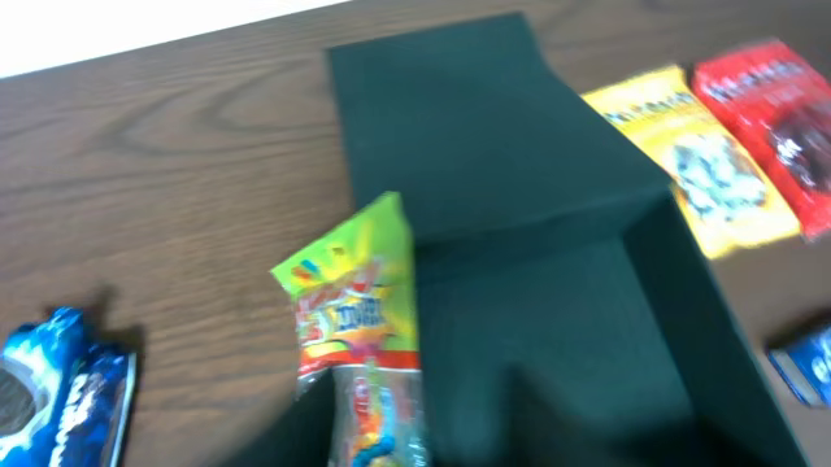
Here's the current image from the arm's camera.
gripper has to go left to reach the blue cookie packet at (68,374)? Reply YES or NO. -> YES
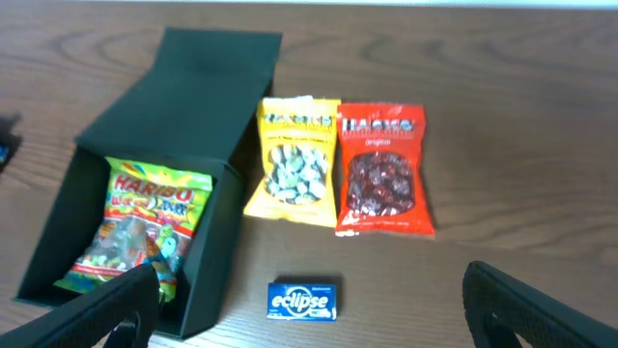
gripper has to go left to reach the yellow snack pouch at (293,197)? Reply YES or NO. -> YES
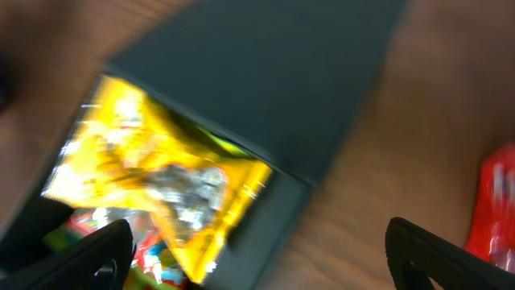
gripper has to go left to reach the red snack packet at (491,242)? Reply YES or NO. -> NO
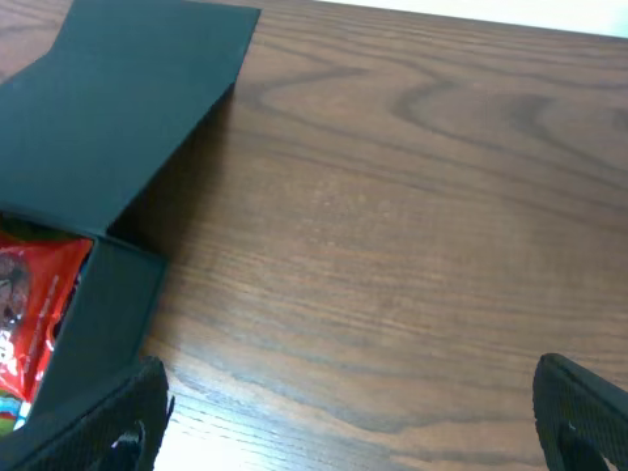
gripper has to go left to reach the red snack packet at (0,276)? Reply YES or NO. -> YES
